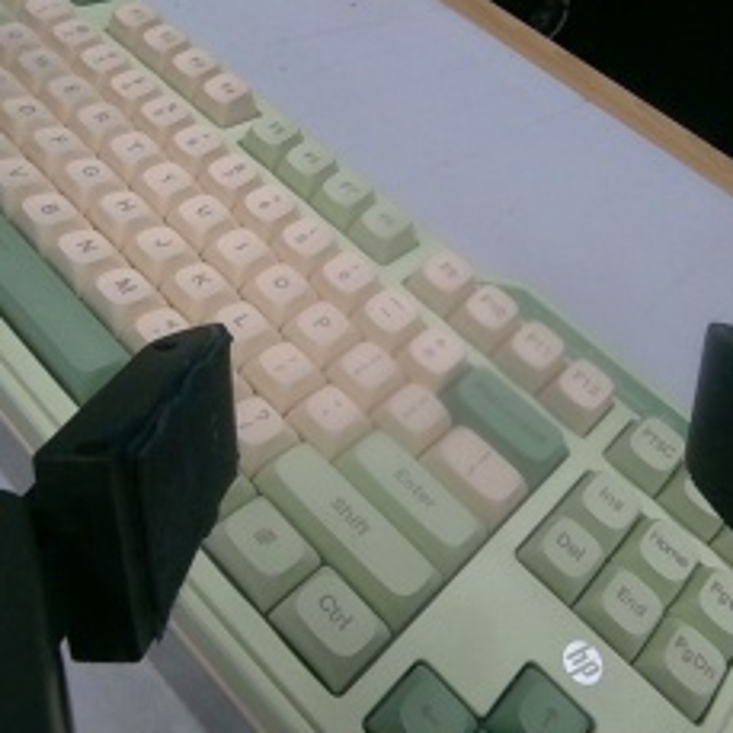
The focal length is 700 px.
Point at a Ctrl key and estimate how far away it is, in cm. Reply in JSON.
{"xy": [328, 622], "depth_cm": 15.2}
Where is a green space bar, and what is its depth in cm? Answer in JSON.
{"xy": [78, 350], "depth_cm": 18.0}
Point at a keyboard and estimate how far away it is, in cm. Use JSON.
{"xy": [472, 571], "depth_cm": 17.5}
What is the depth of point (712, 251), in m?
0.36
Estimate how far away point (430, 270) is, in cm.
22.6
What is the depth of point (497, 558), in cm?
17.8
